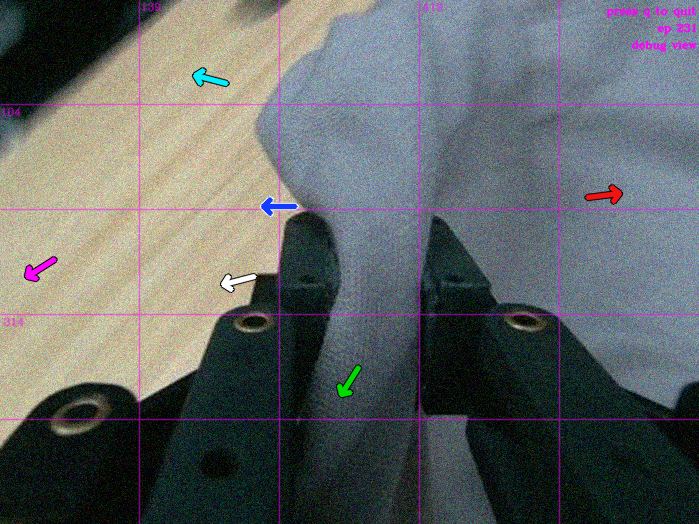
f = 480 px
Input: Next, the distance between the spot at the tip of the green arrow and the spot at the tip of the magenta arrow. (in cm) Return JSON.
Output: {"result_cm": 24.7}
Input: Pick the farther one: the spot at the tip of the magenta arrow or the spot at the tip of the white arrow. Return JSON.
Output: {"result": "spot at the tip of the magenta arrow"}
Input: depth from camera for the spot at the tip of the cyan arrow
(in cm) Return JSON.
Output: {"result_cm": 31.2}
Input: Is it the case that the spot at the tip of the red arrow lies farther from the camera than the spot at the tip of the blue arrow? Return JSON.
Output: {"result": false}
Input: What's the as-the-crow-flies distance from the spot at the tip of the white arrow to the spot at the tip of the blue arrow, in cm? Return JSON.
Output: {"result_cm": 4.5}
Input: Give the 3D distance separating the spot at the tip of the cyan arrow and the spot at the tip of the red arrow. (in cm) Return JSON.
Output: {"result_cm": 26.1}
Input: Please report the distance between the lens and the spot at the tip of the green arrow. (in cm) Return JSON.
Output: {"result_cm": 7.9}
